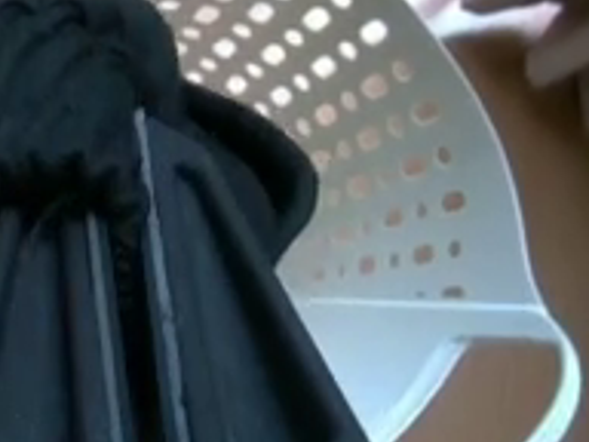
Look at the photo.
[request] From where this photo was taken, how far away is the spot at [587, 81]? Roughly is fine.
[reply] 116 centimeters.
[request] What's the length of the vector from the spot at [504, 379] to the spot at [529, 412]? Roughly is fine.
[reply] 4 centimeters.
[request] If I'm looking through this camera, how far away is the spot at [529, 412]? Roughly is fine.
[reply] 107 centimeters.
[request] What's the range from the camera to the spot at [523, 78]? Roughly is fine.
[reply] 116 centimeters.
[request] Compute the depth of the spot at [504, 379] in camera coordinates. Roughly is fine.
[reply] 106 centimeters.
